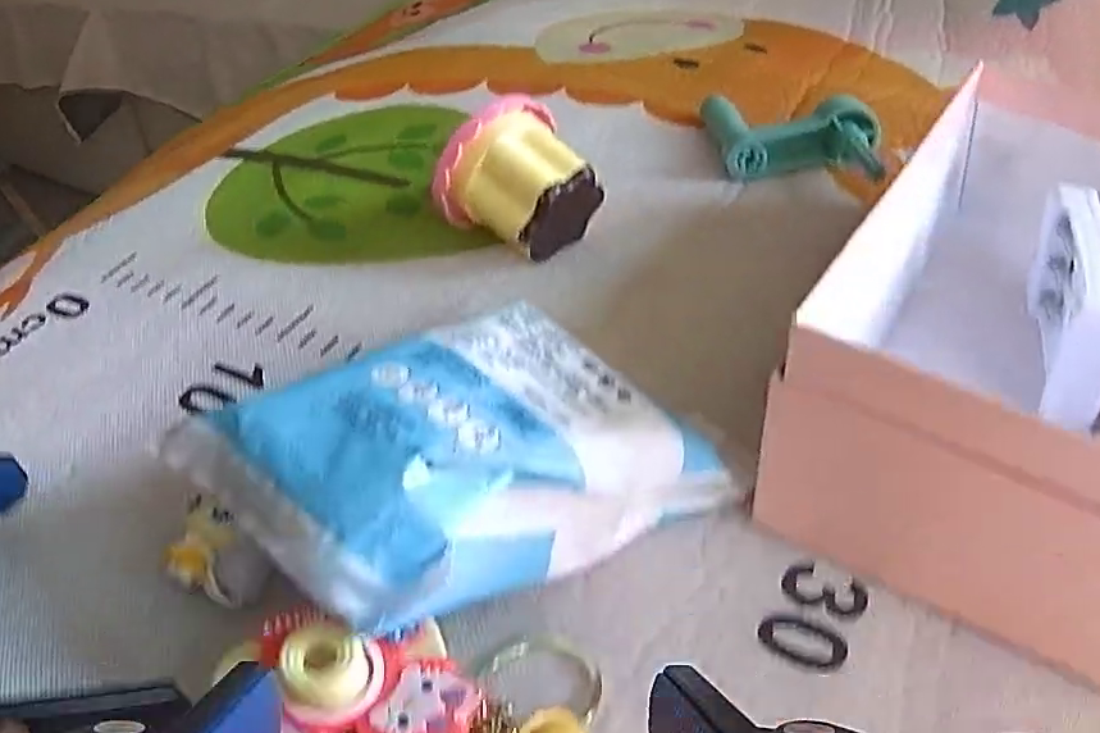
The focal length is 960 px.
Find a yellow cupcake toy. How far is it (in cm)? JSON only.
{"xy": [514, 194], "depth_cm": 32.4}
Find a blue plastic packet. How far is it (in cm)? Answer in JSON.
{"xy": [450, 450], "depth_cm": 21.3}
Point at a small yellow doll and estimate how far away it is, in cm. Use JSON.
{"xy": [206, 552], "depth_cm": 23.6}
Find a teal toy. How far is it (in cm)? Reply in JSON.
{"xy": [795, 136], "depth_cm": 36.1}
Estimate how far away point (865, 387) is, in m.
0.20
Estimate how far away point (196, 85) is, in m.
1.03
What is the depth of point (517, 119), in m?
0.33
